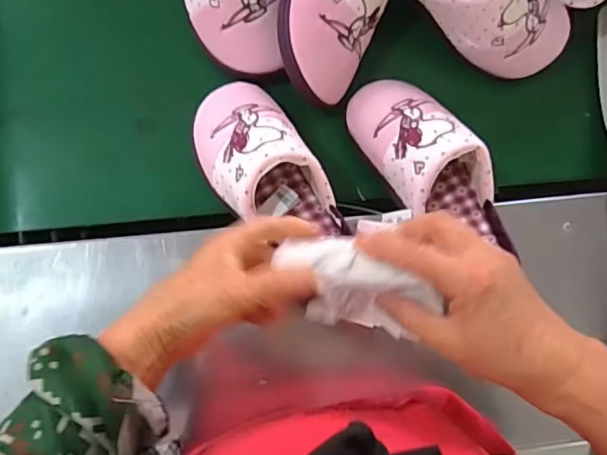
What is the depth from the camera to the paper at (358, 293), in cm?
33.7
